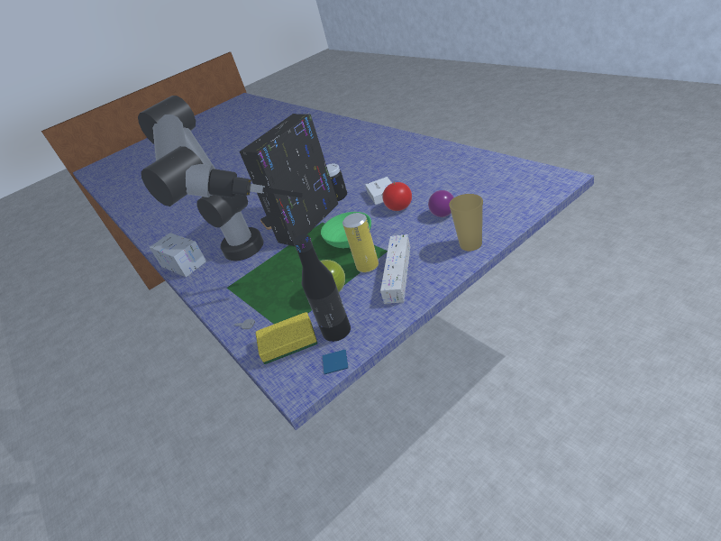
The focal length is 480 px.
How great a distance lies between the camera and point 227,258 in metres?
1.272

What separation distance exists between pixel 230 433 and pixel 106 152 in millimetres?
1434

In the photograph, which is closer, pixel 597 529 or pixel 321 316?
pixel 321 316

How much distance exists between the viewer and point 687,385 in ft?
4.812

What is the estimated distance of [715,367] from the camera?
1.490 meters

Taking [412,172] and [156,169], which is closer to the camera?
[156,169]

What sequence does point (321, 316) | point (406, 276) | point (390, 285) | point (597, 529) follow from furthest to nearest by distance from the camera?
point (597, 529) > point (406, 276) > point (390, 285) > point (321, 316)

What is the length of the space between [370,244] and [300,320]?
230 mm

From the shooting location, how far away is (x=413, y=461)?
1488 millimetres

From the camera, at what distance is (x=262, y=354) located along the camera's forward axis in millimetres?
930

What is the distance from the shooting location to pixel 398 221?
1230 millimetres

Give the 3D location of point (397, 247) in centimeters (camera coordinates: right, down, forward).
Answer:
(8.2, -5.2, 107.8)

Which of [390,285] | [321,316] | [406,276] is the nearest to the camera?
[321,316]

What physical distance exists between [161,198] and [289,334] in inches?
14.79

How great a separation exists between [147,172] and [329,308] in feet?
1.450

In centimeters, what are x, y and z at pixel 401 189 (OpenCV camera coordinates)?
(10.5, -20.6, 122.1)

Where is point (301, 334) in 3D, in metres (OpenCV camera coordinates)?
(-0.117, 0.126, 0.946)

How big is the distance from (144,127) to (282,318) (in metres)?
0.549

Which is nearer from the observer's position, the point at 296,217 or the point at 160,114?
the point at 160,114

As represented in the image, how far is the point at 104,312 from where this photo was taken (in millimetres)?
2545

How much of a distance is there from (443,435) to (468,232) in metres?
0.790

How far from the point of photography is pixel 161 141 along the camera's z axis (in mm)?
1005

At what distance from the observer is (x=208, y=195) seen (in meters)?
0.982
